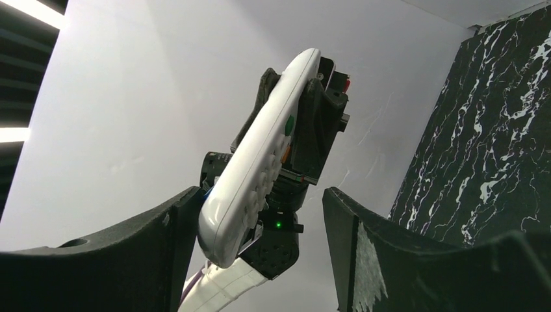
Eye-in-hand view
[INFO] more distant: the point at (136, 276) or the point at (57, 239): point at (57, 239)
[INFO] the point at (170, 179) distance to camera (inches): 29
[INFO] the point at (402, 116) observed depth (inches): 29
